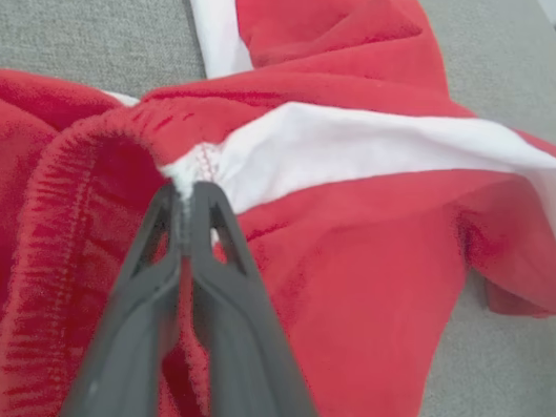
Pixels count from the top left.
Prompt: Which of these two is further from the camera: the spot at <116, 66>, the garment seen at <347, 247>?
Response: the garment seen at <347, 247>

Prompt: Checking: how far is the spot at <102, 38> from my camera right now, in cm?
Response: approximately 16.3 cm

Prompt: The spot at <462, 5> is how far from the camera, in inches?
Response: approximately 15.4 in

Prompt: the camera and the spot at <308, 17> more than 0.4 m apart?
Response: no

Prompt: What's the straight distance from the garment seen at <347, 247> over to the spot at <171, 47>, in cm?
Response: approximately 9.8 cm

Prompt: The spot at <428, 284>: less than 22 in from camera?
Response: yes

